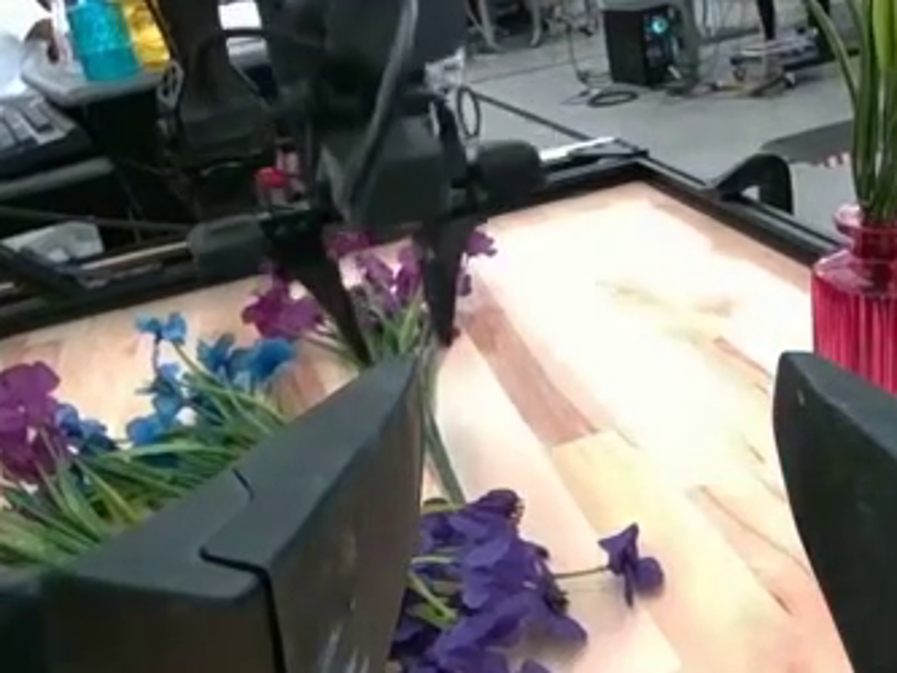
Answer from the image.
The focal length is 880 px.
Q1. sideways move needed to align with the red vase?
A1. right 4.4 inches

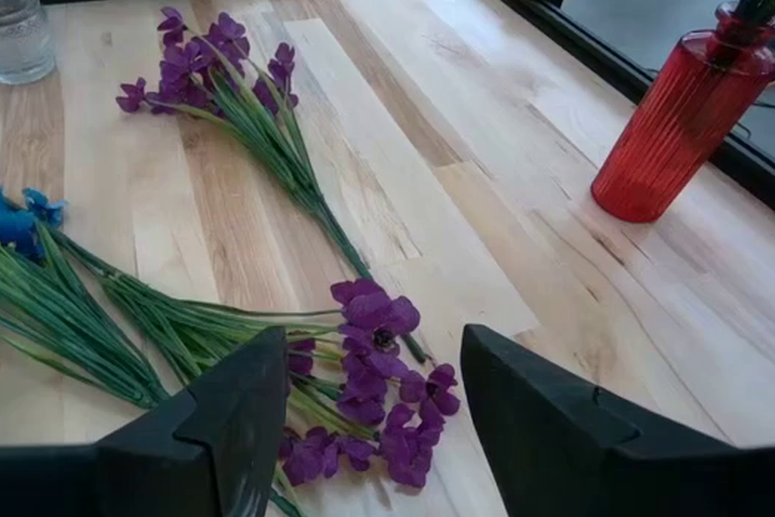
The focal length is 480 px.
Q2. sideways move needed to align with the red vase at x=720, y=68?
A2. right 8.0 inches

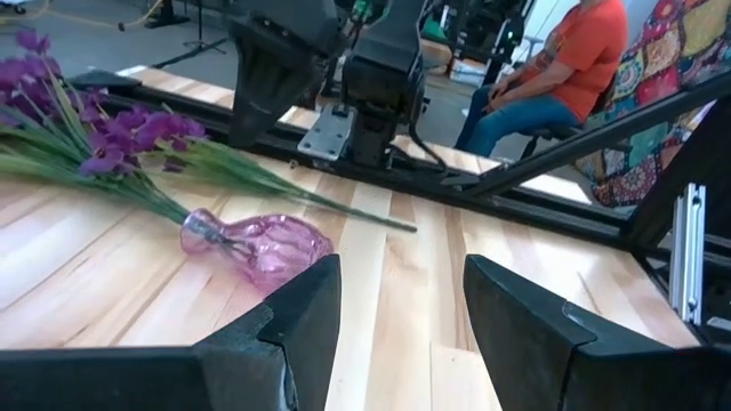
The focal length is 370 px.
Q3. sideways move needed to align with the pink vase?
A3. left 3.4 inches

